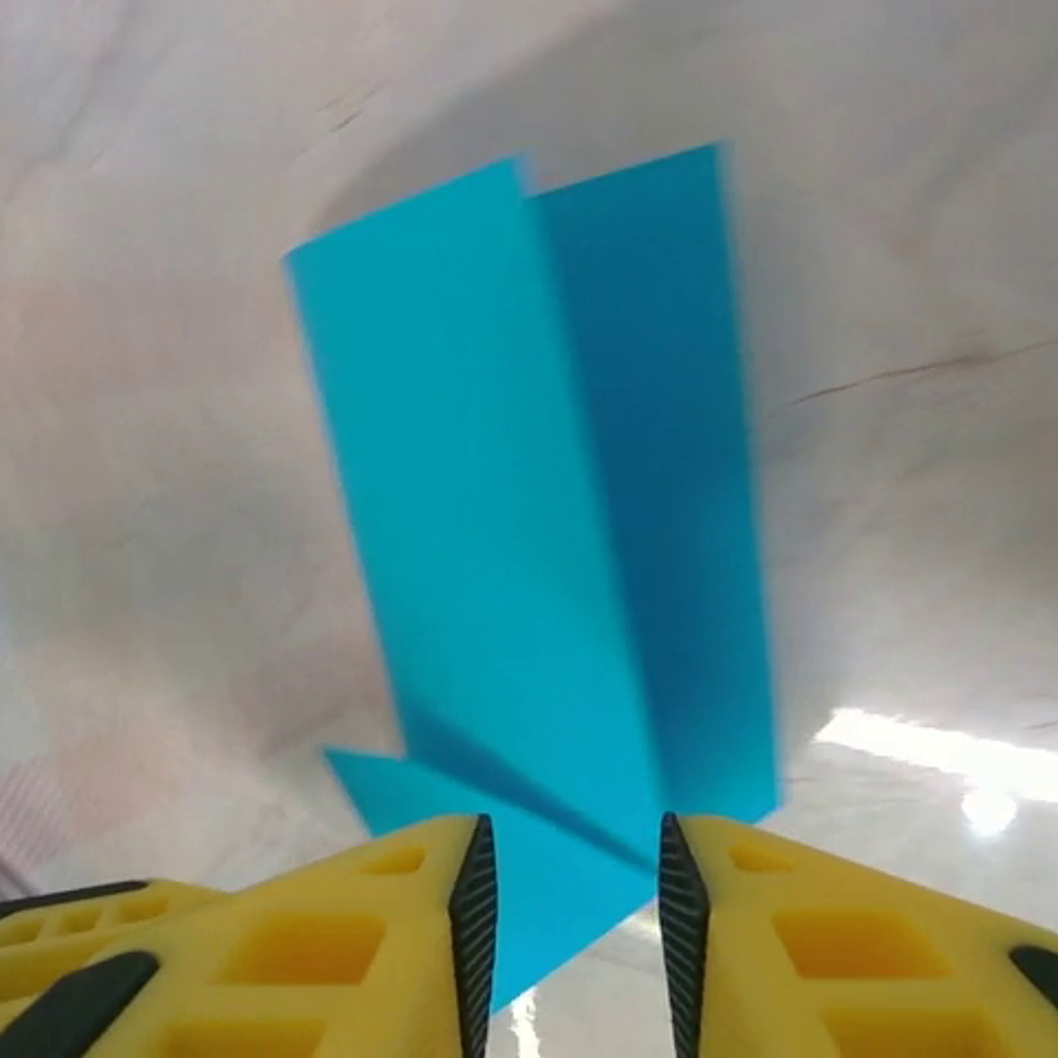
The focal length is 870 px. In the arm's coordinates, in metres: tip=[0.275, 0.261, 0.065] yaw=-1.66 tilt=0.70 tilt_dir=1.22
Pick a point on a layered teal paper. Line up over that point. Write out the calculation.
Layered teal paper: at (560, 430)
Where the gripper would land: (806, 673)
Gap right in the picture ≈ -0.044 m
Gap up in the picture ≈ 0.035 m
Picture right, in the arm's axes = (cos(yaw), sin(yaw)) = (cos(-1.66), sin(-1.66)) = (-0.089, -0.996)
Picture up, in the arm's axes = (-sin(yaw), cos(yaw)) = (0.996, -0.089)
Move = gap right * picture right + gap up * picture up = -0.044 * (-0.089, -0.996) + 0.035 * (0.996, -0.089) = (0.039, 0.041) m
Target = tip + move = (0.275, 0.261) + (0.039, 0.041) = (0.314, 0.302) m
Length of the move = sqrt(0.039^2 + 0.041^2) = 0.057 m
Lined up before moving (within 0.02 m)? 0.057 >= 0.02, so no
